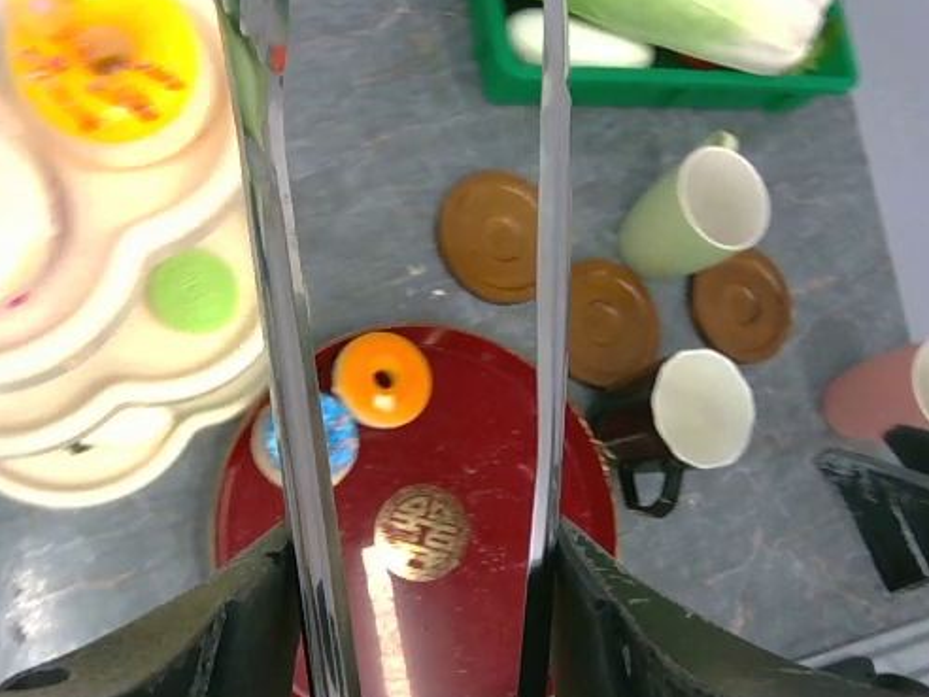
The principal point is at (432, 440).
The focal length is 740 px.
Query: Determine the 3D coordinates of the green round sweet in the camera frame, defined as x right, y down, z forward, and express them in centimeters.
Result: (-12.3, -7.9, 37.8)
